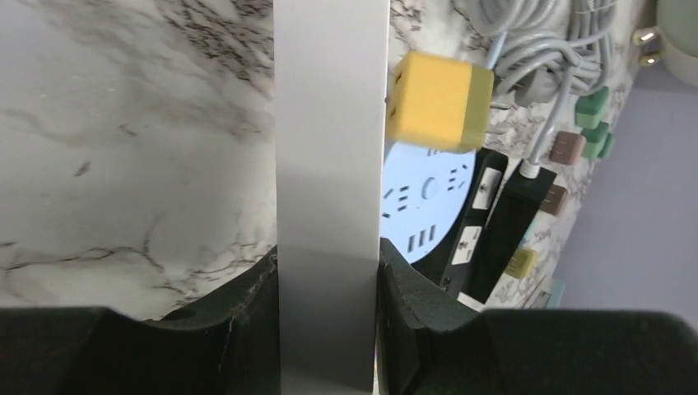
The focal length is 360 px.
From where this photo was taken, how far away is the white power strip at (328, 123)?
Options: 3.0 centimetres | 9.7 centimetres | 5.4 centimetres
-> 9.7 centimetres
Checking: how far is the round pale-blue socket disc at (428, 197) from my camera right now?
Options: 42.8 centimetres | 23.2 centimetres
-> 23.2 centimetres
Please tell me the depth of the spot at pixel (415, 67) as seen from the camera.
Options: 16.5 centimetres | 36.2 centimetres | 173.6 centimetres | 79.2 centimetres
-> 16.5 centimetres
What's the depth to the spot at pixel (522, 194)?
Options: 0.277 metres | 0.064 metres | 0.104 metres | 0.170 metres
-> 0.277 metres
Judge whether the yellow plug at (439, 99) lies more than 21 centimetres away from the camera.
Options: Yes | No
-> No
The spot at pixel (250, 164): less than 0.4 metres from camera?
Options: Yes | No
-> Yes
